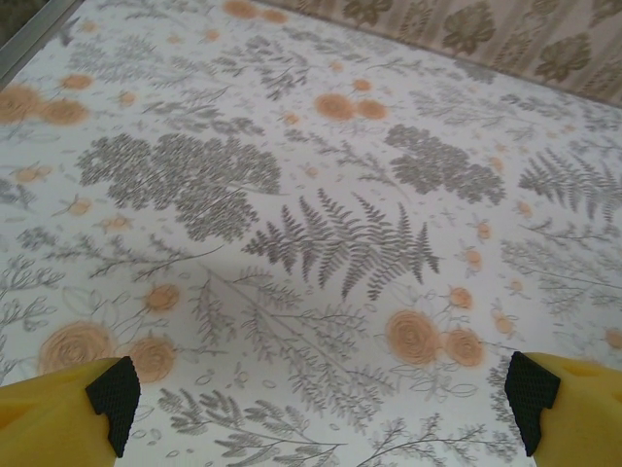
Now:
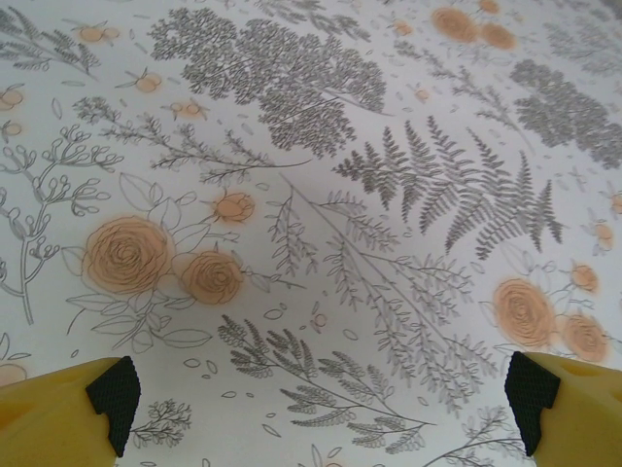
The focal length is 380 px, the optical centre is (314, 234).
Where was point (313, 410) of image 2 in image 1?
[244, 452]
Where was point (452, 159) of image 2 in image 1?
[341, 221]
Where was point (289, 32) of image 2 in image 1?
[195, 140]
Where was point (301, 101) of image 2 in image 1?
[210, 197]
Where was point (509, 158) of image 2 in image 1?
[390, 210]
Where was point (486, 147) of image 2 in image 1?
[369, 205]
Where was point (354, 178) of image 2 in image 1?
[260, 254]
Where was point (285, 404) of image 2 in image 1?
[220, 452]
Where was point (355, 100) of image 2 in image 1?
[255, 188]
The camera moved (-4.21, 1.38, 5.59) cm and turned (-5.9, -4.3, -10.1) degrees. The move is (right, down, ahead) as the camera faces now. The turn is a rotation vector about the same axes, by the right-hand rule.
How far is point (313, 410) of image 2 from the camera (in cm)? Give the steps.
In image 1: (244, 452)
Lens distortion: small
With the camera's turn undone = (244, 452) rotated by (5.9, 4.3, 10.1) degrees = (244, 388)
Shift in x = 244 - 313 = -69 px
Pixels from centre = 244 - 314 = -70 px
Depth = (focal length * move right - pixels from centre * move ahead) / shift = (380 * (-4.21) - (-70) * 5.59) / (-69) = (-1599.8 - (-391.3)) / (-69) = -1208.5 / (-69) = 17.5 cm
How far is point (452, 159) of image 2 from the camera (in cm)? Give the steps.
In image 1: (341, 221)
Lens distortion: small
With the camera's turn undone = (341, 221) rotated by (5.9, 4.3, 10.1) degrees = (375, 189)
Shift in x = 375 - 452 = -77 px
Pixels from centre = 375 - 314 = 61 px
Depth = (focal length * move right - pixels from centre * move ahead) / shift = (380 * (-4.21) - 61 * 5.59) / (-77) = (-1599.8 - 340.99) / (-77) = -1940.79 / (-77) = 25.2 cm
